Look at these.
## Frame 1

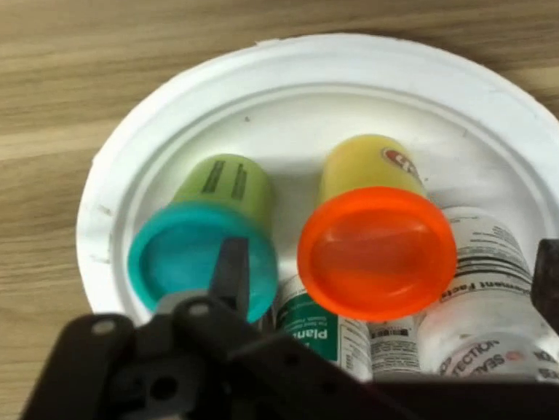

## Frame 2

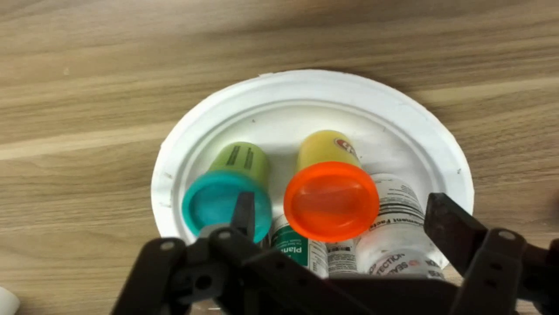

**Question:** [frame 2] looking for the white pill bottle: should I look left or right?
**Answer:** right

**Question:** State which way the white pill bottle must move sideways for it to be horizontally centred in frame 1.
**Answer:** left

